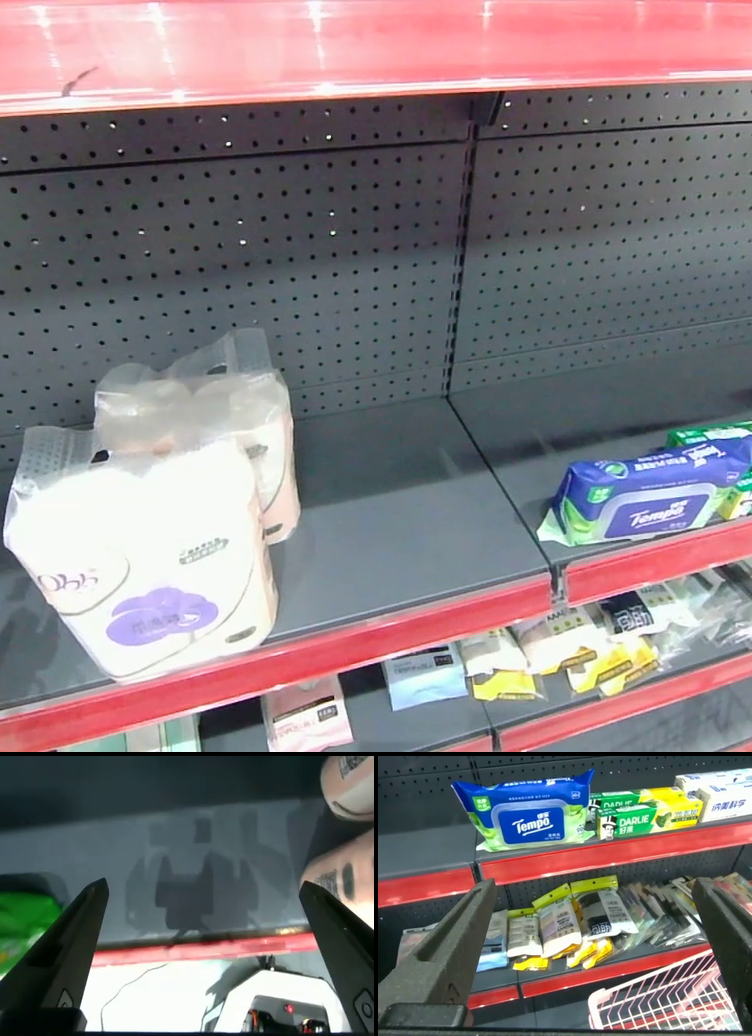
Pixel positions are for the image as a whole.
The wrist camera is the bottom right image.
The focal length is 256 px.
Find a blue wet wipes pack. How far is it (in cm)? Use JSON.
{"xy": [532, 813], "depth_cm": 38.1}
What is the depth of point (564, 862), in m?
0.443
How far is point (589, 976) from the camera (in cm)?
84.5
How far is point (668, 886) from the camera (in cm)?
100.5
